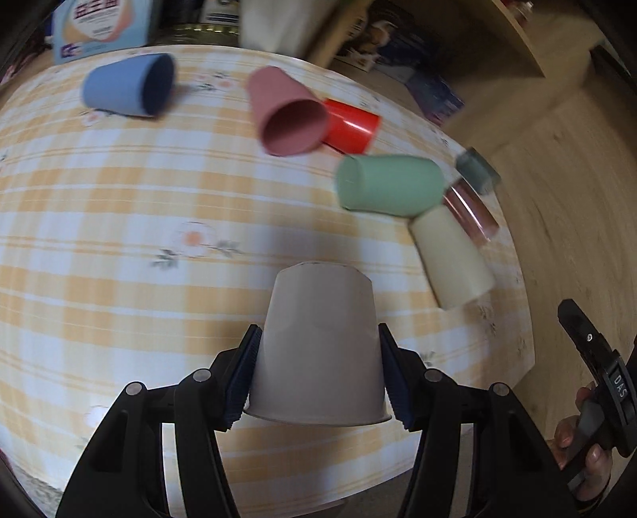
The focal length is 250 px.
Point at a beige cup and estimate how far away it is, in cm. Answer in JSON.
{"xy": [319, 364], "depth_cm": 8.0}
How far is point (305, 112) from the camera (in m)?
0.224
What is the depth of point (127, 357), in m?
0.124
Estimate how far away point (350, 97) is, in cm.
34.4
